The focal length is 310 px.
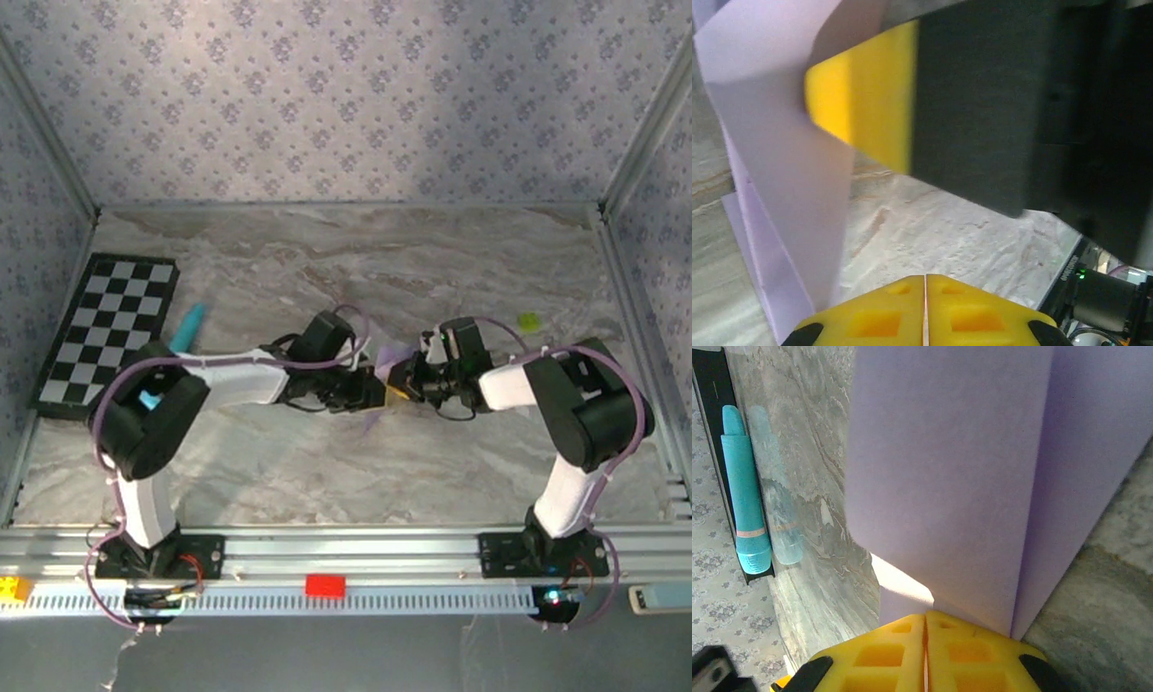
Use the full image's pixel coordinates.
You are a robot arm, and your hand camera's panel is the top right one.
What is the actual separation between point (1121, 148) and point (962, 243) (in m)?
0.12

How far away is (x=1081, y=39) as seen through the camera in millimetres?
78

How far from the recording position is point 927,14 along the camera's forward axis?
0.07 m

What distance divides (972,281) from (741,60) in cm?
17.4

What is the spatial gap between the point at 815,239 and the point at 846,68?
6.2cm

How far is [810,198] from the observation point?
4.10 inches

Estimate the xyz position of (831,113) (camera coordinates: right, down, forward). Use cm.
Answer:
(-2.5, -1.6, 8.4)

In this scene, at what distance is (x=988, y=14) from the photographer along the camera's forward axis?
66mm

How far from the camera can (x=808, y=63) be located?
0.10 m

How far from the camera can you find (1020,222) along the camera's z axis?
0.786 ft

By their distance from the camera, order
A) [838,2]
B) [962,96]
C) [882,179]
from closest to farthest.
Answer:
1. [962,96]
2. [838,2]
3. [882,179]

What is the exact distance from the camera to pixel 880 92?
2.86 inches

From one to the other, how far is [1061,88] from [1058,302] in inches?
12.64

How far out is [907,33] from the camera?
0.07 metres

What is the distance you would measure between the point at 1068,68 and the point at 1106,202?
35 millimetres

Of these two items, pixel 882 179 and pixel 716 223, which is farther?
pixel 882 179

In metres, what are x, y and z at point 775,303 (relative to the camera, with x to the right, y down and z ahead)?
(-0.050, 0.044, 0.101)

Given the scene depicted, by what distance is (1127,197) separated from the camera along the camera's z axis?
0.231 feet

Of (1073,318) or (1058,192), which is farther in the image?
(1073,318)

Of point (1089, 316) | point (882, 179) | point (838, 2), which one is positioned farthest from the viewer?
point (1089, 316)

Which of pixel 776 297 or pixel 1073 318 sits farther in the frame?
pixel 1073 318

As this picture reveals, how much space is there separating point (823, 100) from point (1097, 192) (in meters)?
0.08

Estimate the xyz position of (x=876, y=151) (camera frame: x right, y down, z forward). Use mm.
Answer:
(-12, -5, 78)
